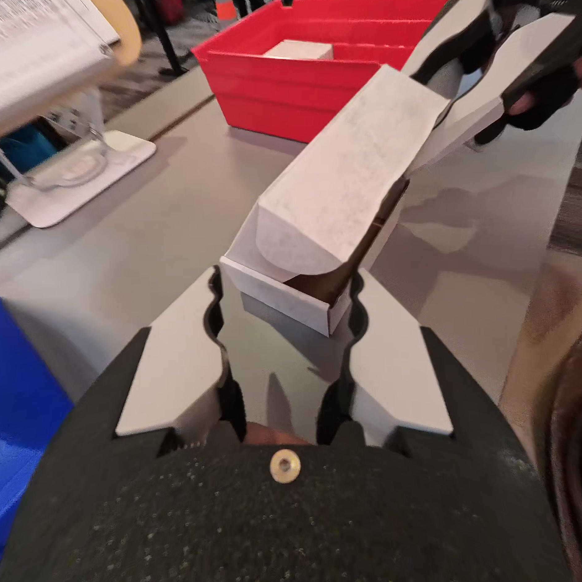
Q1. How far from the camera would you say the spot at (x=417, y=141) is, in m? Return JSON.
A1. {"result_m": 0.149}

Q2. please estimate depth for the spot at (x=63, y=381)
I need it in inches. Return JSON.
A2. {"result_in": 9.1}

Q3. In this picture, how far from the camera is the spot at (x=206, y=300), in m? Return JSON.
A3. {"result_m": 0.104}

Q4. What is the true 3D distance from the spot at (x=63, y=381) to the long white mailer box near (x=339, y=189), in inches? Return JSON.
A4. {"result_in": 11.6}

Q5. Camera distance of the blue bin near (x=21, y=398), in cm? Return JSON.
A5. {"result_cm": 16.5}

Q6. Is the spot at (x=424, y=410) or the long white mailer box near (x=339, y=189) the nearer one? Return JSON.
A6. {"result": "spot at (x=424, y=410)"}

